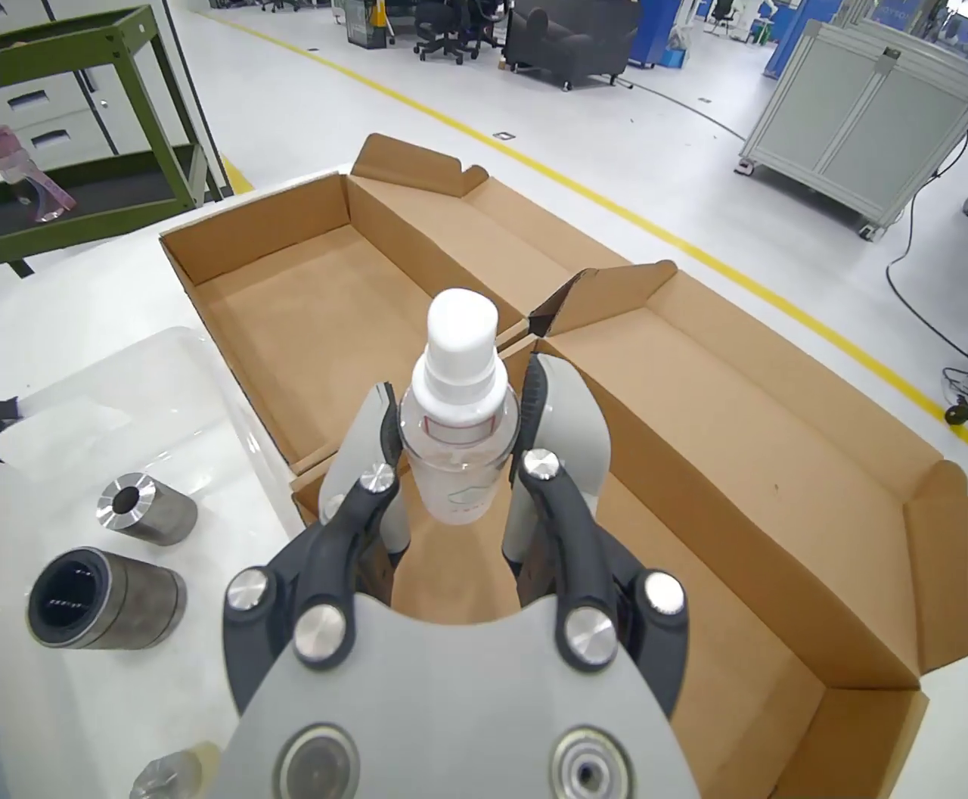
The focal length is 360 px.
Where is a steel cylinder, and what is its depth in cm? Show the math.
Pixel: (144, 509)
Endpoints: (138, 539), (157, 480)
Apparent size = √((157 - 138)² + (539 - 480)²) = 62 px
Real size ≈ 4.1 cm
Depth = focal length · real size / apparent size = 360 · 4.1 / 62 = 23.8 cm
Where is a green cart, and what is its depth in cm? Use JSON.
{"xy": [91, 175], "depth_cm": 87.8}
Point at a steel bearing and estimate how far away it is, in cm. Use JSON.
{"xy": [102, 600], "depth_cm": 17.3}
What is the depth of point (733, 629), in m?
0.232
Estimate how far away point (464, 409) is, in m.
0.095
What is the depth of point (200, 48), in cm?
325.6
